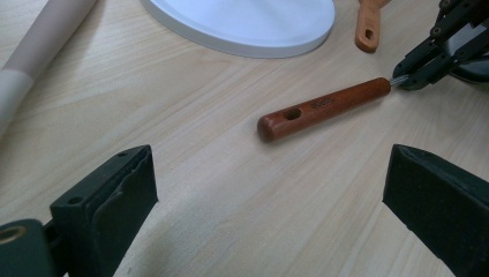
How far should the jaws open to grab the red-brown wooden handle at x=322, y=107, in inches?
Approx. 0.6 in.

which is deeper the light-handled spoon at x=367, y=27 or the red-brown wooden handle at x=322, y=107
The light-handled spoon.

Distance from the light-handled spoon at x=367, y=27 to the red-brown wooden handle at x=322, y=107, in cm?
Approx. 16.0 cm.

